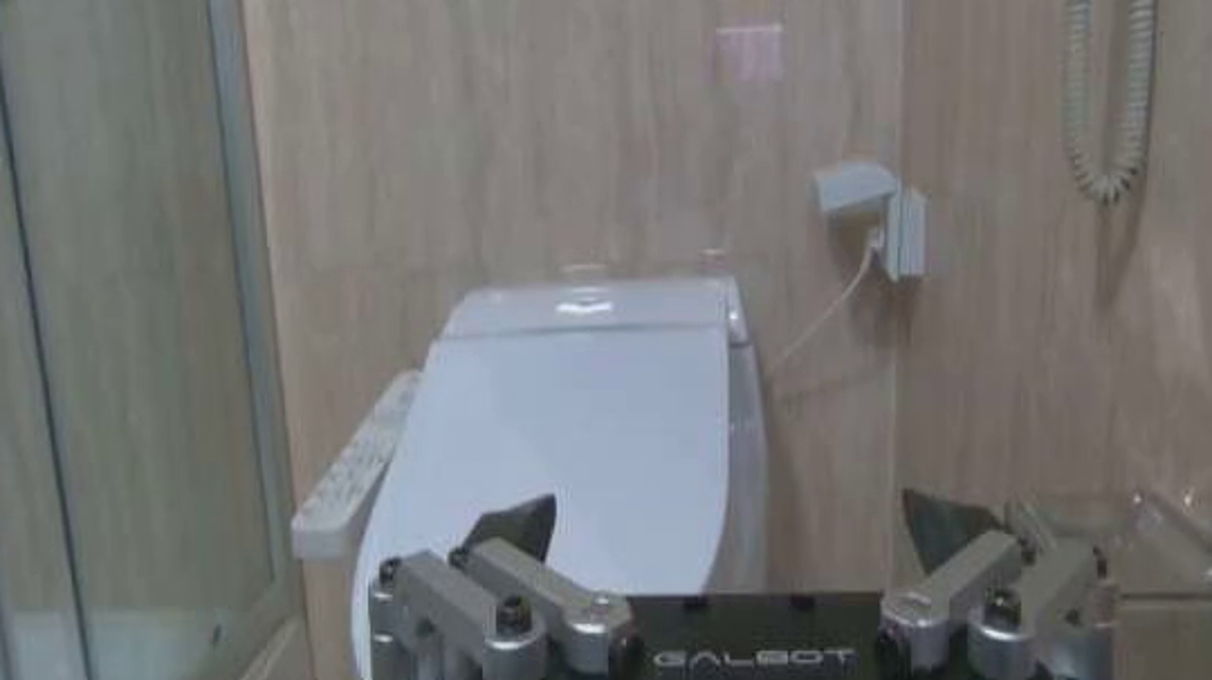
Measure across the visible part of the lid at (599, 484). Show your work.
Real size ≈ 37.4 cm
Endpoints: (384, 484), (726, 484)
Size in pixels = 726 - 384 = 342 px
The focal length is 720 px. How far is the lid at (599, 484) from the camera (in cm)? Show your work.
Distance from the camera = focal length × real size / size in pixels = 720 × 37.4 / 342 = 78.7 cm
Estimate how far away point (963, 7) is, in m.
0.868
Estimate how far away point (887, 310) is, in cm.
119.7
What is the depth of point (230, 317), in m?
1.205
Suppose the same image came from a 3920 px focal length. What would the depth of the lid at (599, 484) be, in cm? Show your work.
Distance from the camera = focal length × real size / size in pixels = 3920 × 37.4 / 342 = 428.7 cm
